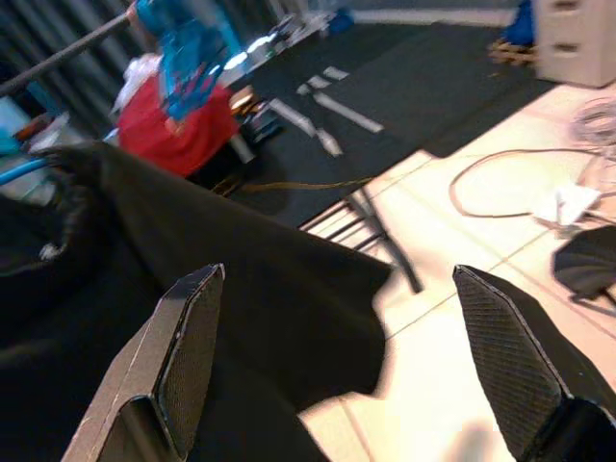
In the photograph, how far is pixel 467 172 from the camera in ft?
3.907

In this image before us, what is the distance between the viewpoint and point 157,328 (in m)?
0.081

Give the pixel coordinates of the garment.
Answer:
[193,270]

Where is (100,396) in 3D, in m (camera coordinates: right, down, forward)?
(-0.037, 0.031, 0.069)

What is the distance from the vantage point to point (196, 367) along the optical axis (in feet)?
0.279

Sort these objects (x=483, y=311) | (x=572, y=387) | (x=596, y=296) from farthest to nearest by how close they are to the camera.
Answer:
1. (x=596, y=296)
2. (x=483, y=311)
3. (x=572, y=387)

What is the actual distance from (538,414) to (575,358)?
1.2cm

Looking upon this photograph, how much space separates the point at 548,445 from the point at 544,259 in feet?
3.210

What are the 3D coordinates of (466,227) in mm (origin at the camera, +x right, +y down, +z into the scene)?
(427, 10, 1053)

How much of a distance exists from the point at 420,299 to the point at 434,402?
0.801ft

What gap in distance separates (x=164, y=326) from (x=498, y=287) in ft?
0.249

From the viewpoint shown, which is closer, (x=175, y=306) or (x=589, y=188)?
(x=175, y=306)

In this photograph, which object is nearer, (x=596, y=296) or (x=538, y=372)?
(x=538, y=372)

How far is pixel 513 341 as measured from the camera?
0.082 metres

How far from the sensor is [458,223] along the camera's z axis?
1073 mm

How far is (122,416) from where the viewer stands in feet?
0.213

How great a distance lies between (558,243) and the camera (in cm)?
92.0

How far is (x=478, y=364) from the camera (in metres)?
0.095
